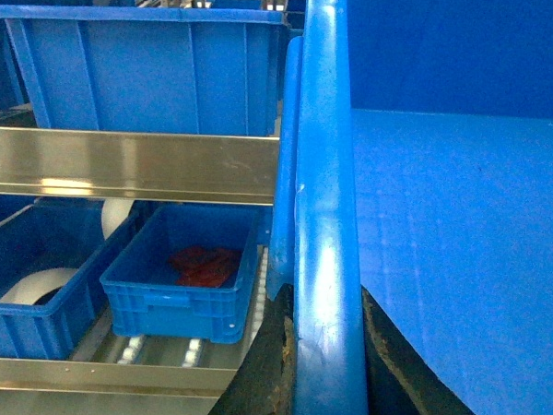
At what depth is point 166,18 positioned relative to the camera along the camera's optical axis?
0.45m

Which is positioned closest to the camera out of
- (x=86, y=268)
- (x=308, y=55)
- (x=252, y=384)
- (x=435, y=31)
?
(x=252, y=384)

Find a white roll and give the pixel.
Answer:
(31, 278)

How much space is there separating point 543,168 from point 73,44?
53.2 cm

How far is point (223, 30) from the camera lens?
43.8 cm

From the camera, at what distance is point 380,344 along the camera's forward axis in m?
0.07

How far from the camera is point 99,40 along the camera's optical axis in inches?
18.46

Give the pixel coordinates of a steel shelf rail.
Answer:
(132,165)

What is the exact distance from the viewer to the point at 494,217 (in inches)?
10.58

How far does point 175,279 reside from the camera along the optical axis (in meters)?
1.00

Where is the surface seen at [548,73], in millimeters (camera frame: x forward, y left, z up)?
(281, -211, 104)

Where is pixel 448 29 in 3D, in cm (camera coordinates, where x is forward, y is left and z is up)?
(25.6, -12.0, 12.5)

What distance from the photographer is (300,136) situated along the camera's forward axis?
0.359 feet

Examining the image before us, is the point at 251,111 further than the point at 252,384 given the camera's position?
Yes

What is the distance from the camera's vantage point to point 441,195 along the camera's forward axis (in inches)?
10.88

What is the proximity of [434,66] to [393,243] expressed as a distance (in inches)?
5.47

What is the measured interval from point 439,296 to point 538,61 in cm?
19.5

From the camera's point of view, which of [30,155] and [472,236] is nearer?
[472,236]

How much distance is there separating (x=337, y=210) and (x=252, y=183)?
0.43m
